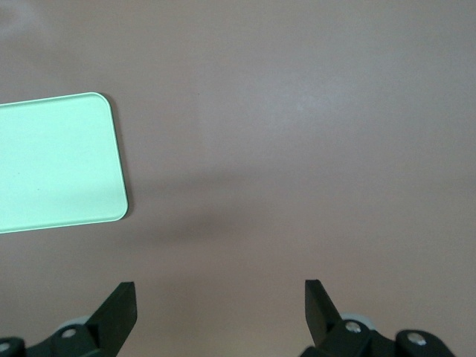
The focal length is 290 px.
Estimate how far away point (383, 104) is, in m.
0.551
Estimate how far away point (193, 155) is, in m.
0.584
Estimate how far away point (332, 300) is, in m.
0.620
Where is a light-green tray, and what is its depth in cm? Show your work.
Pixel: (62, 178)
Edges: (50, 98), (64, 225)
Apparent span = sqrt((64 - 50)^2 + (225 - 98)^2) = 128 px
True span ≈ 26.7 cm
Distance from the camera = focal length * true span / apparent span = 290 * 26.7 / 128 = 60.5 cm
